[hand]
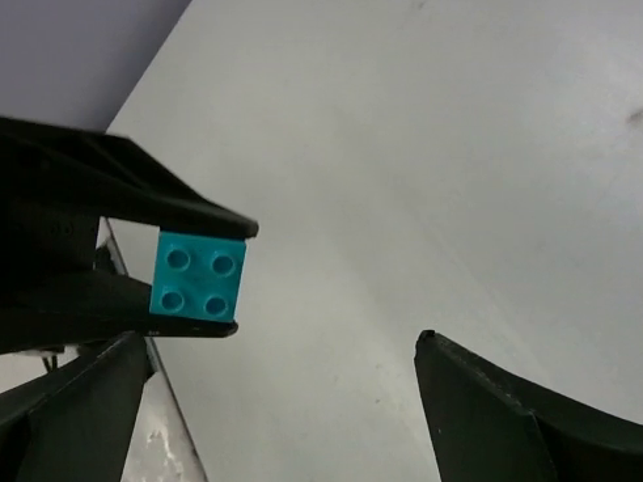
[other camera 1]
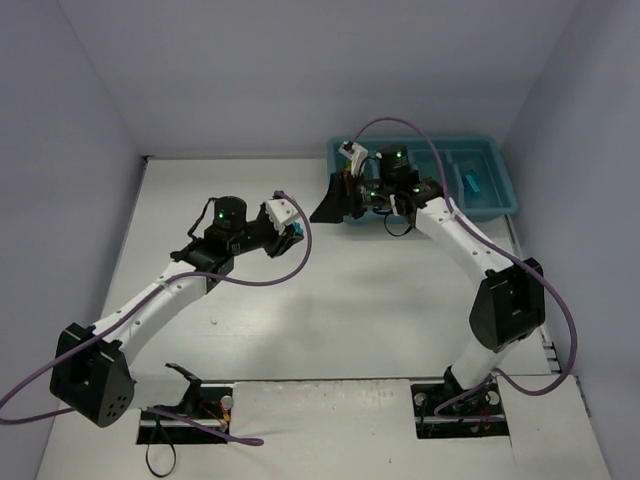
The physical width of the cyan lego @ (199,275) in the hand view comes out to 32 mm.
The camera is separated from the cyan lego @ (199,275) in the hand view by 192 mm.
